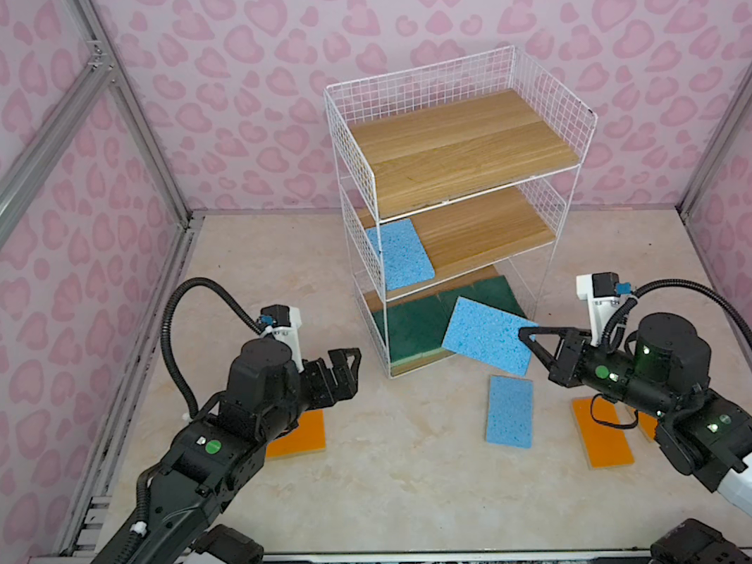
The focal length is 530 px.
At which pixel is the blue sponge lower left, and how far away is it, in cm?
(405, 259), 80.4 cm
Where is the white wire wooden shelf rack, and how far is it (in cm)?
(448, 173), 70.0 cm
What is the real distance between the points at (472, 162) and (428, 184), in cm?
7.6
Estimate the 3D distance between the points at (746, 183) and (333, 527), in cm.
101.0
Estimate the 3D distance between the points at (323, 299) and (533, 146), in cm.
54.8
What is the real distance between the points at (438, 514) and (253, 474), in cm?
37.0
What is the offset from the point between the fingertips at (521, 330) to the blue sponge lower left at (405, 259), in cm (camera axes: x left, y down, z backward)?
16.0, -9.8, -8.0
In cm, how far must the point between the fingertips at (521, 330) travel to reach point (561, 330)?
6.6
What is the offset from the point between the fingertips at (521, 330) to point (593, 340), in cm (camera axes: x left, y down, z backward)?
-6.9, 0.0, 8.5
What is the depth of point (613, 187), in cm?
121.9
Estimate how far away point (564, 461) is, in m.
0.87
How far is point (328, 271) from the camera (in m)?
1.12
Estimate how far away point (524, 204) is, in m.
0.90
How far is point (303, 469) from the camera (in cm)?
86.2
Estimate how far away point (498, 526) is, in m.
0.81
